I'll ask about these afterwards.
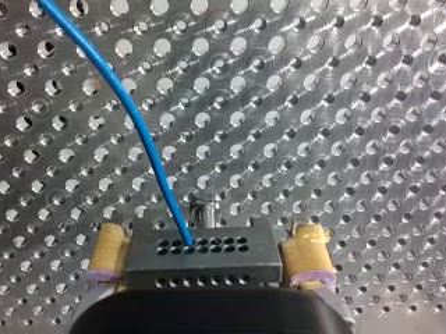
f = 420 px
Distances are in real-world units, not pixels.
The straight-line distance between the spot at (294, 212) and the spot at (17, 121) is 6.8 in.
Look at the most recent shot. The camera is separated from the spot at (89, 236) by 10.5 in.
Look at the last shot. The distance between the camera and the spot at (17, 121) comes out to 9.1 in.
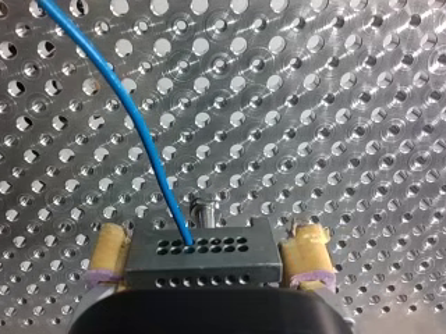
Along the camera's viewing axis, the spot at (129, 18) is 8.4 in out.
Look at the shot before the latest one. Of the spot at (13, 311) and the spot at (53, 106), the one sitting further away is the spot at (13, 311).
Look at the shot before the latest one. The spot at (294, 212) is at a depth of 10.6 in.
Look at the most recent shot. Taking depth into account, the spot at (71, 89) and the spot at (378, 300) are 9.9 in apart.
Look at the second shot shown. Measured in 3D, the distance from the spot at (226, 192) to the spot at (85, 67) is 4.3 in.
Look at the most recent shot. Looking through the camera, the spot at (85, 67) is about 8.7 in away.
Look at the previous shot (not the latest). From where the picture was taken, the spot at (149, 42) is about 8.6 in away.
